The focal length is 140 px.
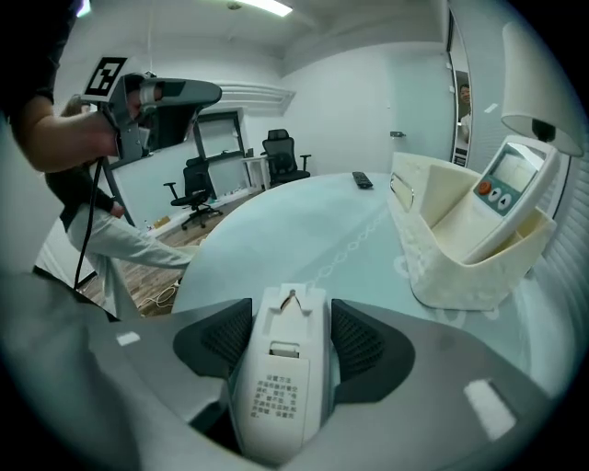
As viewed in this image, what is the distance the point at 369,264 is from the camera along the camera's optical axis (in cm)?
13.8

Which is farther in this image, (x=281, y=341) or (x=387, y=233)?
(x=387, y=233)

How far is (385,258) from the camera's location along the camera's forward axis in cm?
14.1

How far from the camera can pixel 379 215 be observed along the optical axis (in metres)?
0.222

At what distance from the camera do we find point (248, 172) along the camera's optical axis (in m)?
2.889

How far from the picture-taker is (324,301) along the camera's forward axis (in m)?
0.110

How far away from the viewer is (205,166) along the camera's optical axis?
2.024 metres

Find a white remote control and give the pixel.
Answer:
(282,387)

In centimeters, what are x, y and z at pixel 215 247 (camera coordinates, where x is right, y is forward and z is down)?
(-12.3, 20.2, 2.2)

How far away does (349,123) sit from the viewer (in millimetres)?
1884

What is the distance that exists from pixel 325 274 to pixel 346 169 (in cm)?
273.0

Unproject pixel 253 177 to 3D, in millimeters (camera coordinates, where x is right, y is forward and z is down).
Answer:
(-892, 2898, -1266)

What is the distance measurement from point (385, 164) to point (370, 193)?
7.280ft

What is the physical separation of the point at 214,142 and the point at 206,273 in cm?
323.7

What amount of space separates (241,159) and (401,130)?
9.184 ft

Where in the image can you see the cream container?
(451, 282)

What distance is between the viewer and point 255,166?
269.5 centimetres

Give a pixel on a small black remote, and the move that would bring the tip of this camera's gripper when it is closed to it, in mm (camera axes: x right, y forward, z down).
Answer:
(362, 181), offset (203, 254, -203)

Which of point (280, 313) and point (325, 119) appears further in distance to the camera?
point (325, 119)

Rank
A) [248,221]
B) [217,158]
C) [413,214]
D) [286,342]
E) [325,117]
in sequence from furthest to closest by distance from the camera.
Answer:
[217,158], [325,117], [248,221], [413,214], [286,342]
